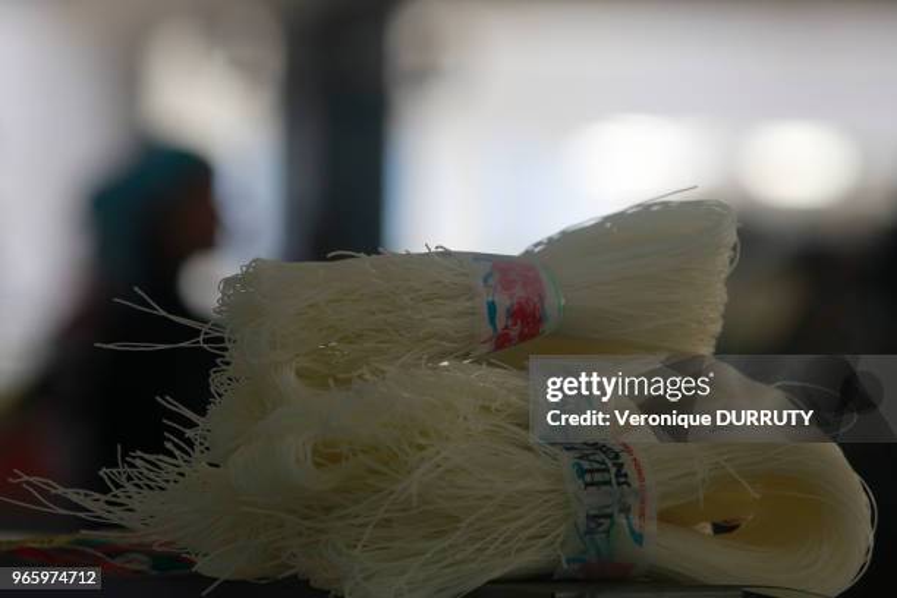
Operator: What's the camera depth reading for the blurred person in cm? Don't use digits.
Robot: three hundred thirty-six centimetres
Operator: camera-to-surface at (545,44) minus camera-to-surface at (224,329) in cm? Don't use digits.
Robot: one hundred twenty-four centimetres
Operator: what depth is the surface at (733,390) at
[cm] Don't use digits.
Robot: two hundred twenty centimetres
